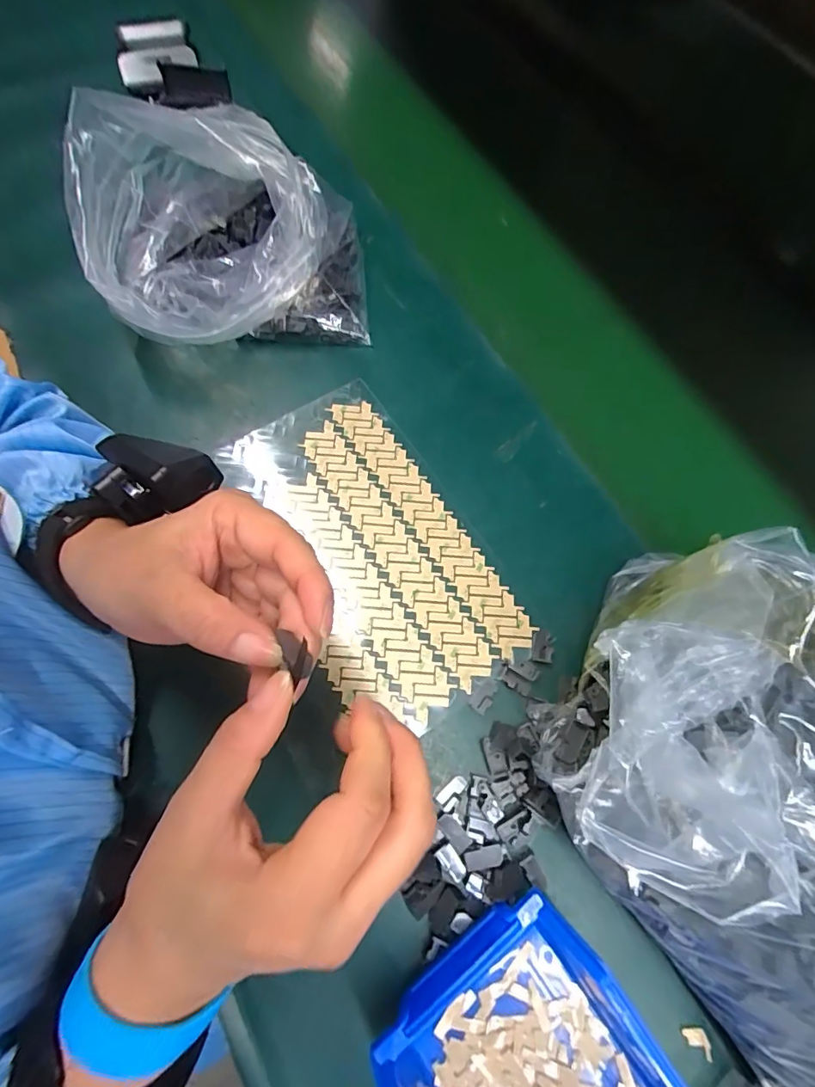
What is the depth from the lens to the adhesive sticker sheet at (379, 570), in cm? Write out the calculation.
Edge pixels: (277, 419), (477, 696)
True size across the view ≈ 24.1 cm
Size in the image = √((477 - 277)² + (696 - 419)²) = 342 px
Focal length ≈ 490 px
Depth = focal length × true size / size in the image = 490 × 24.1 / 342 = 34.5 cm
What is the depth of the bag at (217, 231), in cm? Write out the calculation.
Edge pixels: (66, 216), (352, 216)
True size across the view ≈ 22.1 cm
Size in the image = 352 - 66 = 286 px
Depth = focal length × true size / size in the image = 490 × 22.1 / 286 = 37.9 cm
